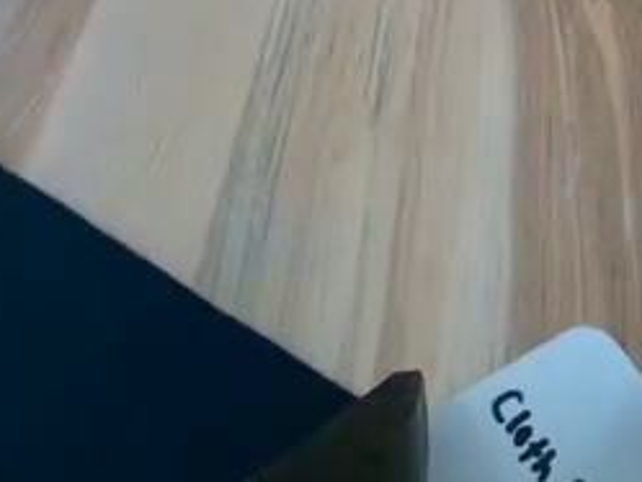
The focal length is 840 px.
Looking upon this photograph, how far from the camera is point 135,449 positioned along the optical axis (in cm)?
13.4

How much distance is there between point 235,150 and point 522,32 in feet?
0.19

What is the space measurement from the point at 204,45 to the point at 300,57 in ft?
0.07

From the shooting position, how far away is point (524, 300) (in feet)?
0.41

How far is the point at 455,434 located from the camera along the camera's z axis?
112 mm

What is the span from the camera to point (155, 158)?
166mm

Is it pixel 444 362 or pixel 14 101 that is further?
pixel 14 101

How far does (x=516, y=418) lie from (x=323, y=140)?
66 mm

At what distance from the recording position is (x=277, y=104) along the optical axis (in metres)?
0.16

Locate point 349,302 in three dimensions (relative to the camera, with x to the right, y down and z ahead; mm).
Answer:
(5, 10, 135)

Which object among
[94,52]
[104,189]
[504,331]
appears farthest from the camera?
[94,52]

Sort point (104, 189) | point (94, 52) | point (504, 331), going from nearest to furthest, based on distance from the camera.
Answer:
1. point (504, 331)
2. point (104, 189)
3. point (94, 52)

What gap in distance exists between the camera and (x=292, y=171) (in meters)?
0.15

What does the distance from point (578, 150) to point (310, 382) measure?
5.7 cm

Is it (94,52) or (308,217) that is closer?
(308,217)

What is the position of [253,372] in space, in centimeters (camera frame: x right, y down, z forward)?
(-1.0, 2.0, 13.3)

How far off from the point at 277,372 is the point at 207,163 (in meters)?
0.05

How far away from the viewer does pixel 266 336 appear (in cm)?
13.7

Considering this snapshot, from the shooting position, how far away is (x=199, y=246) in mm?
152

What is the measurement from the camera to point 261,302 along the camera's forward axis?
0.462 feet

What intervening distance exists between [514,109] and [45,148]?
9.4 centimetres

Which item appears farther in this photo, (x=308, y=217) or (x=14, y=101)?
(x=14, y=101)

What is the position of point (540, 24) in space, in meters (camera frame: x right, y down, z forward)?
(0.040, -0.039, 0.148)
